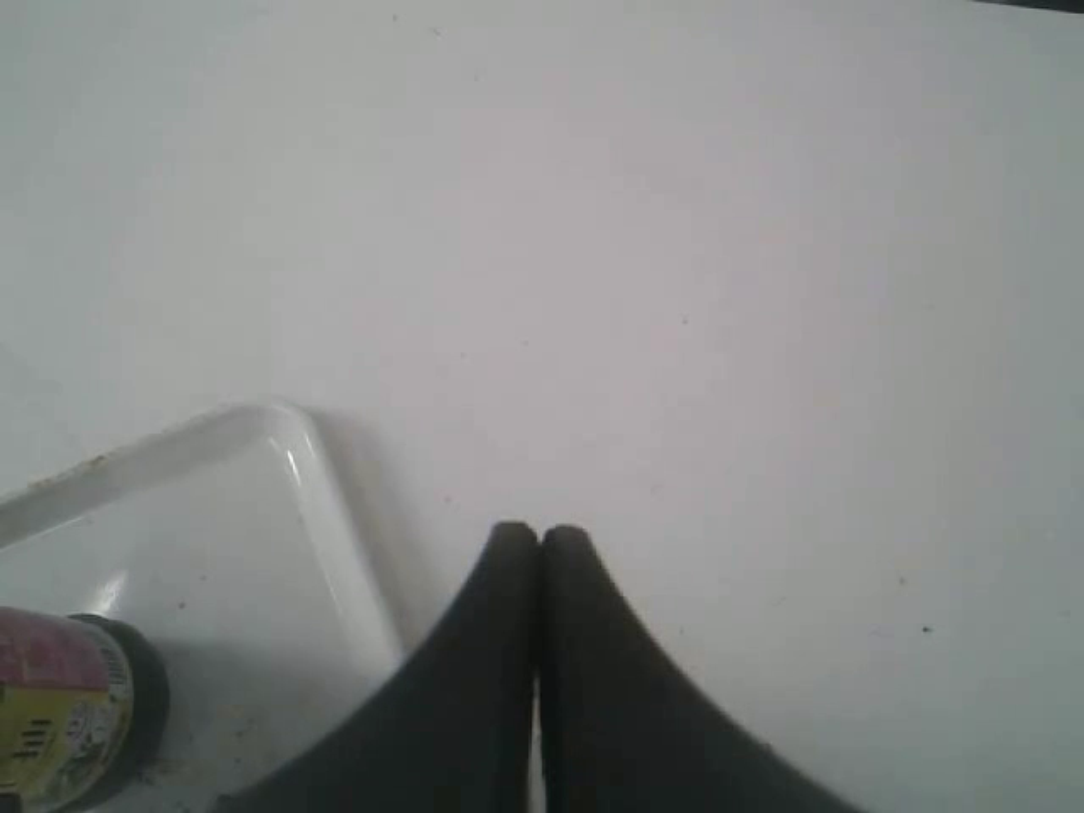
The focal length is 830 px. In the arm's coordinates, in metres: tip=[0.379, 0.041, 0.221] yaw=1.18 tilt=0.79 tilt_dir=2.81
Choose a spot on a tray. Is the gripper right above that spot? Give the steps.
Tray: at (205, 534)
Where the gripper would land: (561, 698)
Error right in the image ≈ -0.142 m
Error up in the image ≈ 0.061 m
Image right, in the arm's axes = (cos(yaw), sin(yaw)) = (cos(1.18), sin(1.18)) = (0.381, 0.925)
Image up, in the arm's axes = (-sin(yaw), cos(yaw)) = (-0.925, 0.381)
Move = error right × image right + error up × image up = -0.142 × (0.381, 0.925) + 0.061 × (-0.925, 0.381) = (-0.111, -0.108) m
New position = tip + move = (0.379, 0.041) + (-0.111, -0.108) = (0.268, -0.067) m
Length of the move = √((-0.111)² + (-0.108)²) = 0.155 m
Lined up (within 0.02 m)? 0.155 ≥ 0.02, so no
